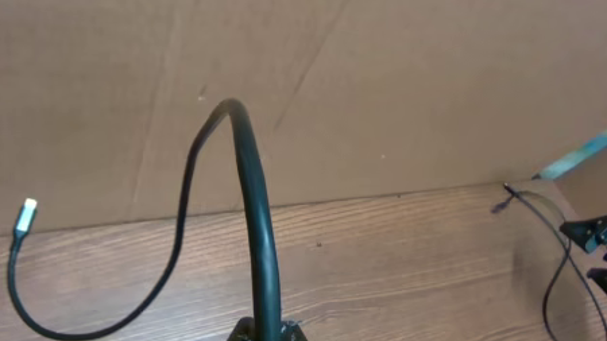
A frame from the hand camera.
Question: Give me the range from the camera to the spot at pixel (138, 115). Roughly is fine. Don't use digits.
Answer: four hundred one millimetres

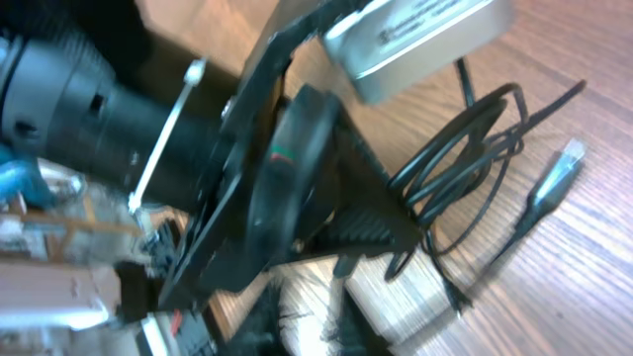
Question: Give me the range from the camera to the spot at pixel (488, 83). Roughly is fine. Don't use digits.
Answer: three hundred ninety-four millimetres

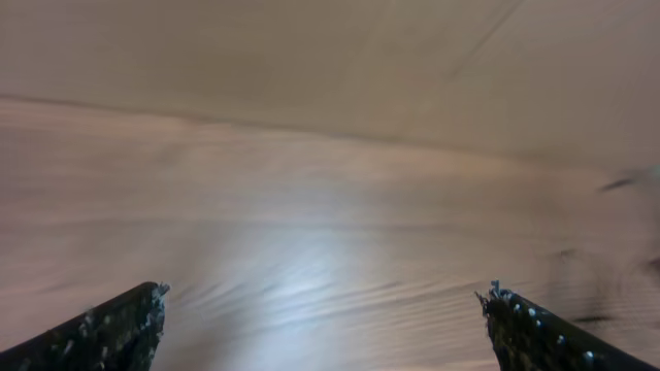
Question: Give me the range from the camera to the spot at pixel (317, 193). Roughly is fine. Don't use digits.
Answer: five hundred forty-six millimetres

